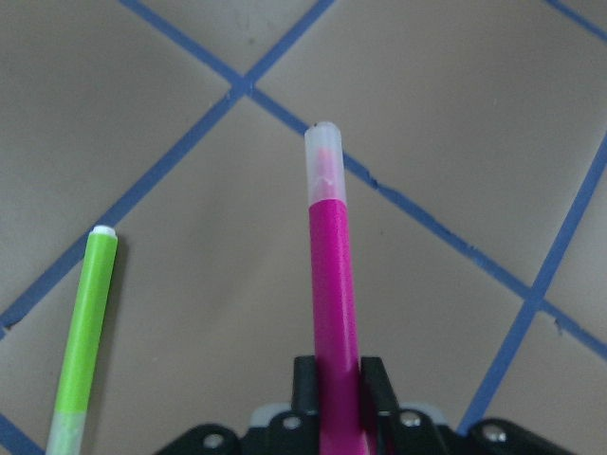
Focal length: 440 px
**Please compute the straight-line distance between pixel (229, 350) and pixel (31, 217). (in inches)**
Around 6in, point to point.

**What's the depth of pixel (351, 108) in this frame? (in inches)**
Close to 12in.

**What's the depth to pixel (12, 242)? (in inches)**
About 10in.

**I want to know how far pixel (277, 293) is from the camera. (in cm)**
Roughly 27cm.

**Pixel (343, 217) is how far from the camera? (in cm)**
Maybe 17cm.

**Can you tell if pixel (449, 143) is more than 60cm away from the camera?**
no

